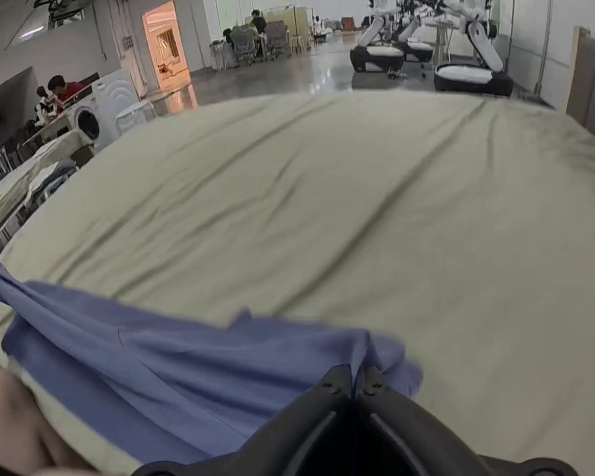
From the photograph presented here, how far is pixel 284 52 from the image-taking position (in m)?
5.98

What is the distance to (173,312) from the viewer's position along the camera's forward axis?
0.30 meters

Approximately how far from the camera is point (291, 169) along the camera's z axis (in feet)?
1.64

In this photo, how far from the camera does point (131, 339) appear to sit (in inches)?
9.02

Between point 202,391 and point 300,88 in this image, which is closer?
point 202,391

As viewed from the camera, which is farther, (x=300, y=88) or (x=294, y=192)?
(x=300, y=88)

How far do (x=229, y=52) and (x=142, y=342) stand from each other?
7629mm

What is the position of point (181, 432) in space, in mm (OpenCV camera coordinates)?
(-94, 139, 163)

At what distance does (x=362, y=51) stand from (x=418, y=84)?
3.340 feet

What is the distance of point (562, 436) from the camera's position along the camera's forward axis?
11.4 cm

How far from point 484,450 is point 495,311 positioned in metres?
0.14

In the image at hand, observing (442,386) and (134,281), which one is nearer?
(442,386)

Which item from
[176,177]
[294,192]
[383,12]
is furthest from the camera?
[383,12]

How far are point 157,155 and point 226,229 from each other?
0.52 meters

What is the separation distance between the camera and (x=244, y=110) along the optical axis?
90.0 cm

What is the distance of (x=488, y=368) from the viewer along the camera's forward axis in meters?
0.19

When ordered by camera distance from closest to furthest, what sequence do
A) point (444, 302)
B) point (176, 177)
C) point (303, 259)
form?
point (444, 302), point (303, 259), point (176, 177)

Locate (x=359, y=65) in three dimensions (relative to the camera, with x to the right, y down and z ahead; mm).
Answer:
(741, -2393, 3295)

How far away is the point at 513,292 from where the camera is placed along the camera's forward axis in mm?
231

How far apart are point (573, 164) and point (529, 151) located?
0.385ft

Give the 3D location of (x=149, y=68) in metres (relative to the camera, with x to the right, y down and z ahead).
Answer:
(-4.378, -4.718, 6.308)

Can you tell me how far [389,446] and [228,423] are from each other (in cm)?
14.5

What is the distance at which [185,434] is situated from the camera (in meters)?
0.16
